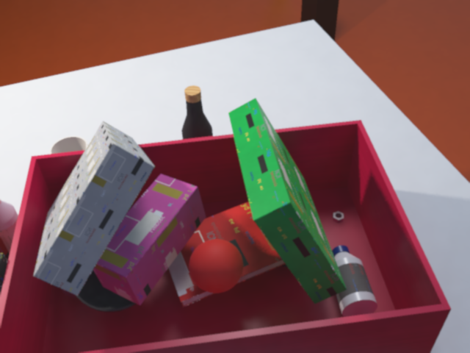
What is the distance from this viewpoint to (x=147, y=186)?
39.74 inches

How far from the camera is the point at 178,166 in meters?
0.983

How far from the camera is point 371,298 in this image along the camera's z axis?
833mm

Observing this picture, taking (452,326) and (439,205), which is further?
(439,205)

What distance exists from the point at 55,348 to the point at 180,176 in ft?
1.206

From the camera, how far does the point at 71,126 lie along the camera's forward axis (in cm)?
125.9

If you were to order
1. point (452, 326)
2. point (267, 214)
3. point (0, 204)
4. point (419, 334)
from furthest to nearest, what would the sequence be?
point (0, 204), point (452, 326), point (419, 334), point (267, 214)

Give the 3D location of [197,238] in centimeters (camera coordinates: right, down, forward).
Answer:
(-6.6, 11.0, 93.4)

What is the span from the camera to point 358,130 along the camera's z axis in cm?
96.8

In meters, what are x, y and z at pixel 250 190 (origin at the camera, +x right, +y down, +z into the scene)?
(0.022, 0.019, 0.719)

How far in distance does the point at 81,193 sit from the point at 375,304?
0.493 metres

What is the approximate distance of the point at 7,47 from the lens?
132.68 inches

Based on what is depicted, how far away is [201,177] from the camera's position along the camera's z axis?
3.317 feet

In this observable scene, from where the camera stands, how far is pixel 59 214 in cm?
76.1

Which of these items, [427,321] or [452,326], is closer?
[427,321]

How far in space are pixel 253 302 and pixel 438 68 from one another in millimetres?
2559

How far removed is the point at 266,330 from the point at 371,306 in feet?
0.811
